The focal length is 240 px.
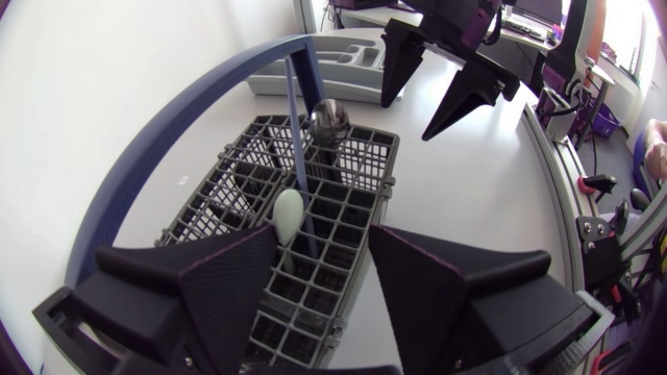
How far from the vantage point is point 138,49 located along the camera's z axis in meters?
0.416

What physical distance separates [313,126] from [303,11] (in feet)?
2.788

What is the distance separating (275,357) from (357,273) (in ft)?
0.223

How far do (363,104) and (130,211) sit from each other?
500mm

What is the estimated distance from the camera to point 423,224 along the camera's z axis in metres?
0.259

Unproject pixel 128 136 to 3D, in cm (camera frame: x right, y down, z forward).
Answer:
(-50.9, -8.6, 45.8)

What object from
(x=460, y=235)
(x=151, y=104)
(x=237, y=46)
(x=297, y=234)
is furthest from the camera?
(x=237, y=46)

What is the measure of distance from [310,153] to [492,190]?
26.5 cm

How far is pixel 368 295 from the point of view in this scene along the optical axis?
0.707 ft

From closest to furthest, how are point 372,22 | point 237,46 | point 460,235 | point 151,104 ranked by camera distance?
point 460,235
point 151,104
point 237,46
point 372,22

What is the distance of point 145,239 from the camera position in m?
0.293

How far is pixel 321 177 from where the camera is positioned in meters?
0.177

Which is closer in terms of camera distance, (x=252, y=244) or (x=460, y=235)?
(x=252, y=244)

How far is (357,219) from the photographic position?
0.485 feet

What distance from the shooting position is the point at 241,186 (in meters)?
0.183

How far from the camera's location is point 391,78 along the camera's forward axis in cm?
23.2

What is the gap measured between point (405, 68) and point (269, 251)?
0.750 feet

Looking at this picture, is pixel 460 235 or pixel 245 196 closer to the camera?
pixel 245 196

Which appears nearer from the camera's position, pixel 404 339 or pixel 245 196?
pixel 404 339

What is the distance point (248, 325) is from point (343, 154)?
0.143m

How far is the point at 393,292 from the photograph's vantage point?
79 millimetres

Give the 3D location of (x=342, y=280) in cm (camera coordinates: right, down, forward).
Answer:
(1.1, 6.3, 12.4)

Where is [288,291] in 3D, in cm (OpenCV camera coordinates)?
(-2.1, 7.1, 12.5)
